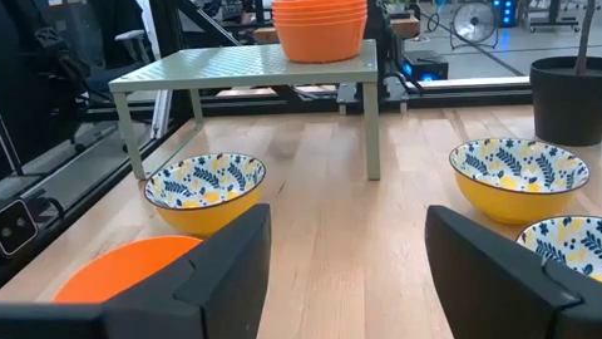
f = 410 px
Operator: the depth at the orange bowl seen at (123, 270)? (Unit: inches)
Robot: Maybe 13.0in.
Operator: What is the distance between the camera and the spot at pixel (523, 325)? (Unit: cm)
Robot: It's 6.6cm away.
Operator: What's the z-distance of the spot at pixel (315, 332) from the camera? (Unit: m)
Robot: 0.294m.
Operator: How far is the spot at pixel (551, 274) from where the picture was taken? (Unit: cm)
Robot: It's 6.8cm away.
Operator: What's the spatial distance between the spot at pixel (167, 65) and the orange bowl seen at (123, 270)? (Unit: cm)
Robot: Close to 32.4cm.
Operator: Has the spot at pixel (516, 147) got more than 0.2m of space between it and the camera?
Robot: Yes
